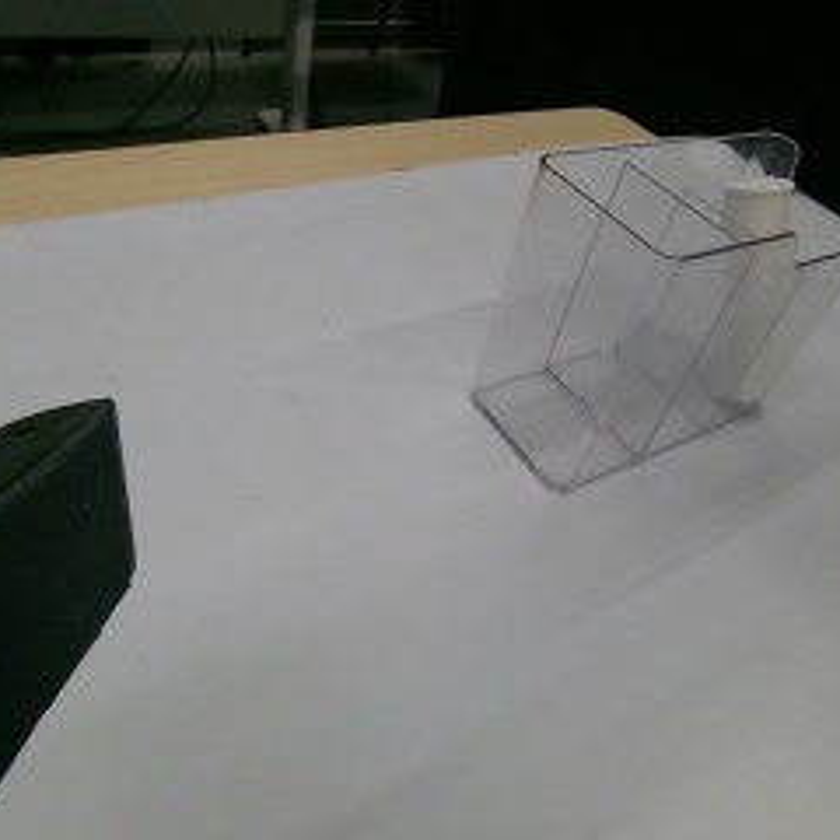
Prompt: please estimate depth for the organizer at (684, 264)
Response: about 8.3 inches

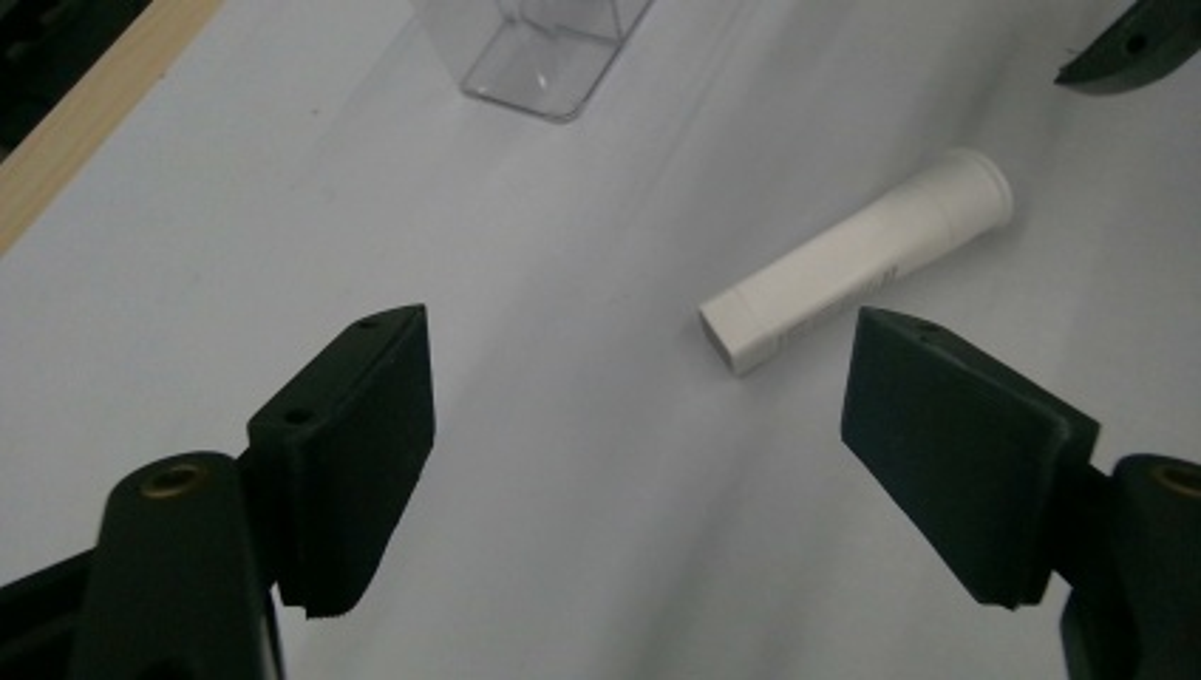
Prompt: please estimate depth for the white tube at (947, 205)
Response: about 6.7 inches

